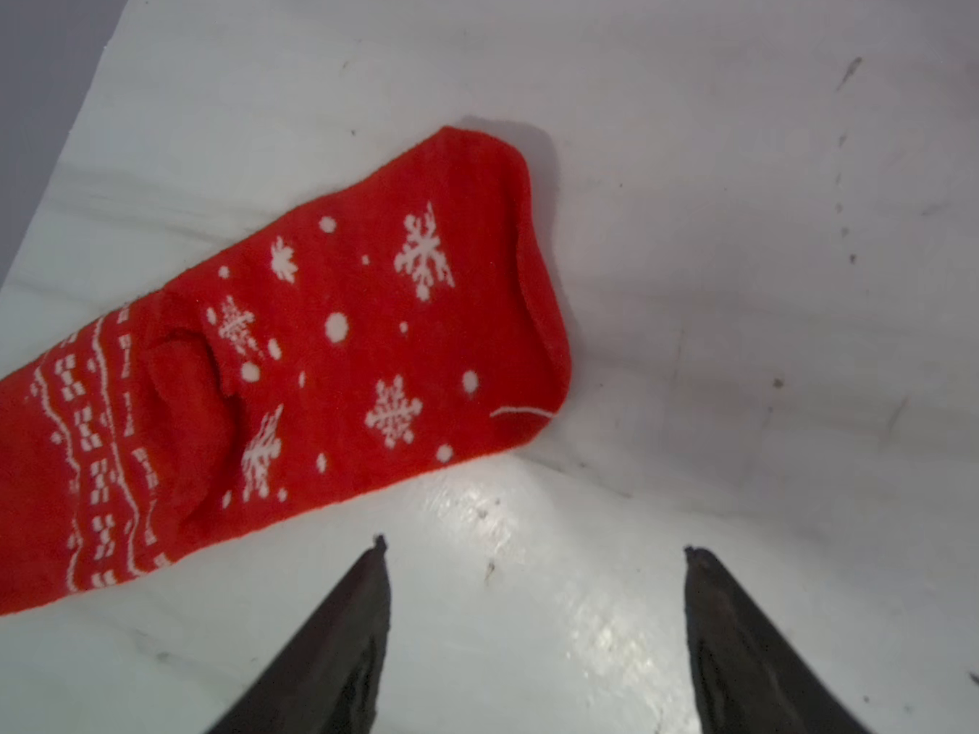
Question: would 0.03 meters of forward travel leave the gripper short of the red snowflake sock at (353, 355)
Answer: Yes

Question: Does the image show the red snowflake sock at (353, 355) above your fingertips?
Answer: Yes

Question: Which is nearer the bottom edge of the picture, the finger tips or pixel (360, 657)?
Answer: Pixel (360, 657)

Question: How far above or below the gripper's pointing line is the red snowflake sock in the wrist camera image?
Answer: 0.018 meters up

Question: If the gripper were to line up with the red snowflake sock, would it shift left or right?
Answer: Left

